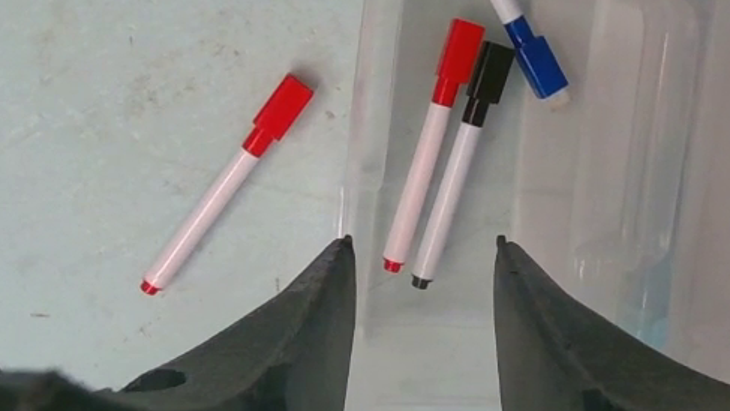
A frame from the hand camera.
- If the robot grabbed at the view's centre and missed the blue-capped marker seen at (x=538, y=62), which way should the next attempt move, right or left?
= right
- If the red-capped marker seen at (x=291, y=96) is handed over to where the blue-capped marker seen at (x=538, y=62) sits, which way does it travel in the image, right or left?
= right
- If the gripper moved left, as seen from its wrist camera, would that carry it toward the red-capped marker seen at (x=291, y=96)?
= yes
